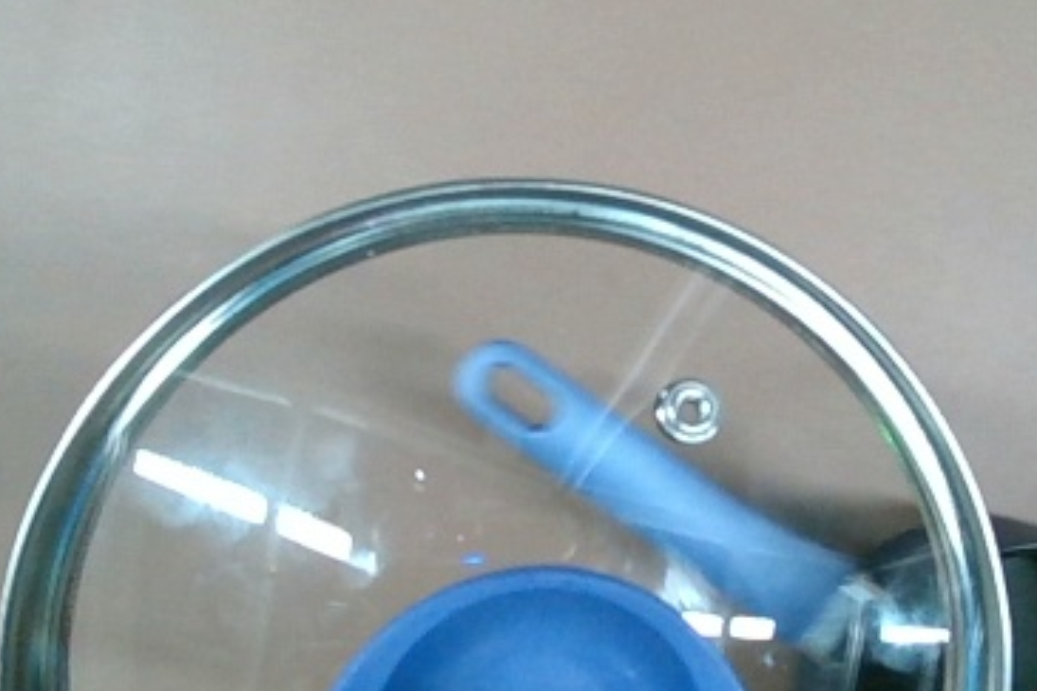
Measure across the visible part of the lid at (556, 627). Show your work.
Physical span ~ 16.9 cm
Endpoints: (1, 627), (1004, 627)
Apparent span = 1004 - 1 = 1003 px
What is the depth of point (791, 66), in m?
0.464
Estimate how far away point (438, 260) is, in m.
0.471
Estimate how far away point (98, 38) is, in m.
0.464
